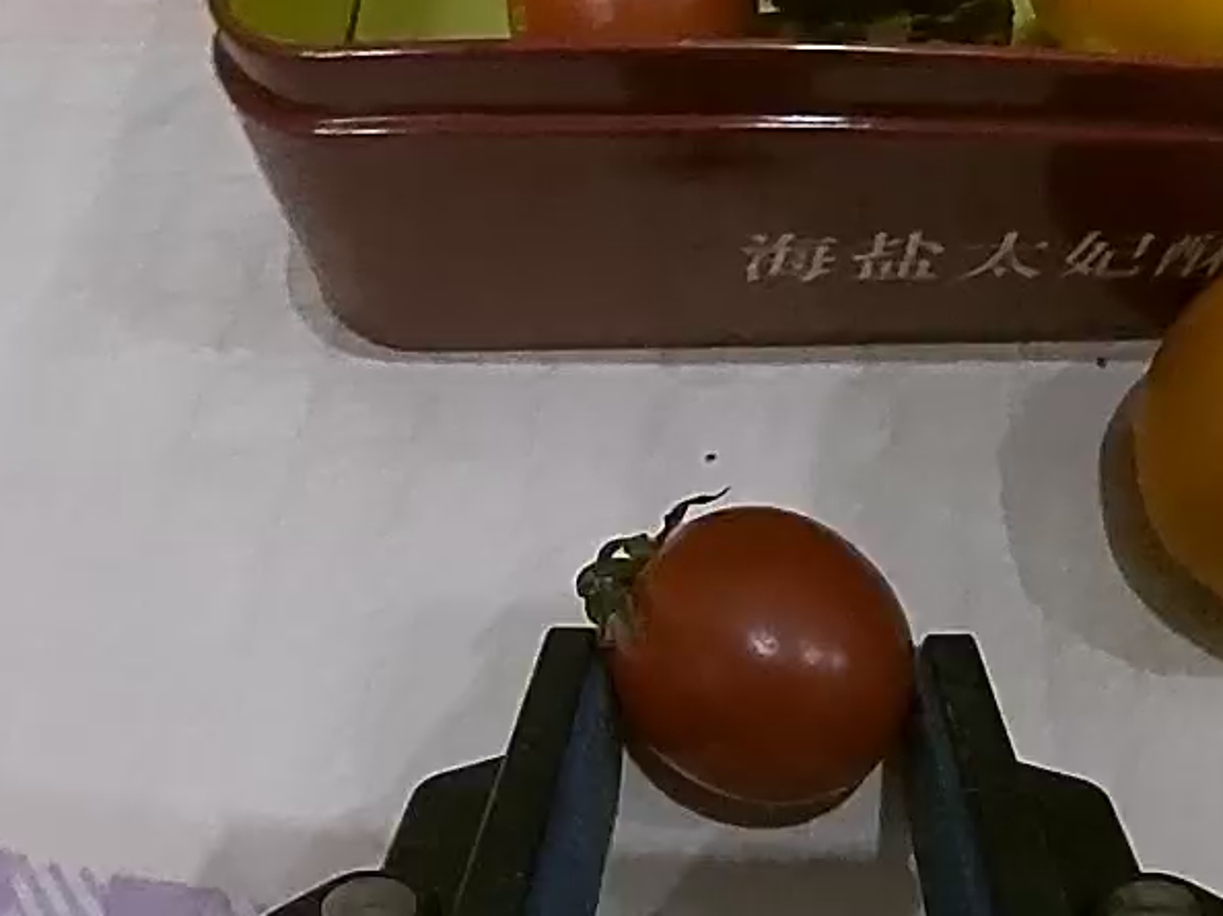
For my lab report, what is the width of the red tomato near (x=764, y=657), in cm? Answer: Close to 2.7 cm.
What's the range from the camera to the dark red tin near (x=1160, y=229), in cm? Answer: The camera is 12.8 cm from the dark red tin near (x=1160, y=229).
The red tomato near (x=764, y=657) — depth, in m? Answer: Roughly 0.105 m.
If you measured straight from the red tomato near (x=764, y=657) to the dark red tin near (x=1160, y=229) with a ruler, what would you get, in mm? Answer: roughly 61 mm
